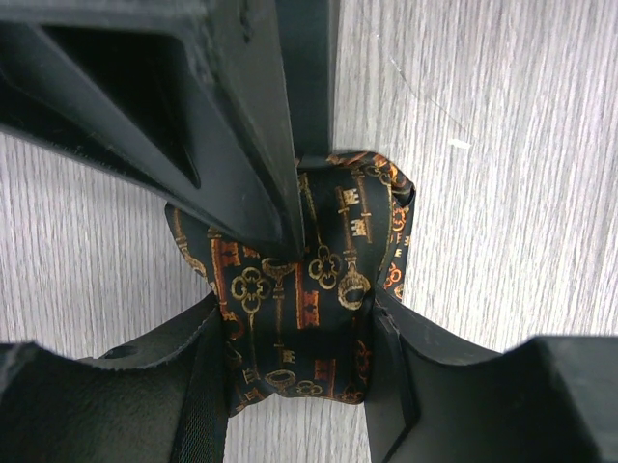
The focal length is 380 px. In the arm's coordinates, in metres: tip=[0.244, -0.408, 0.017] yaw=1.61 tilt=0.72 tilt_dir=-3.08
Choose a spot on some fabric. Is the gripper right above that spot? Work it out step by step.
Fabric: at (296, 323)
Spot straight below the gripper: (301, 279)
Gap right in the image ~ 0.000 m
Gap up in the image ~ -0.001 m
Image right, in the arm's axes = (cos(yaw), sin(yaw)) = (cos(1.61), sin(1.61)) = (-0.039, 0.999)
Image up, in the arm's axes = (-sin(yaw), cos(yaw)) = (-0.999, -0.039)
Move = gap right * image right + gap up * image up = 0.000 * (-0.039, 0.999) + (-0.001) * (-0.999, -0.039) = (0.001, 0.000) m
New position = tip + move = (0.244, -0.408) + (0.001, 0.000) = (0.245, -0.408) m
Distance to move = sqrt(0.001**2 + 0.000**2) = 0.001 m
Lined up (within 0.02 m)? 0.001 < 0.02, so yes
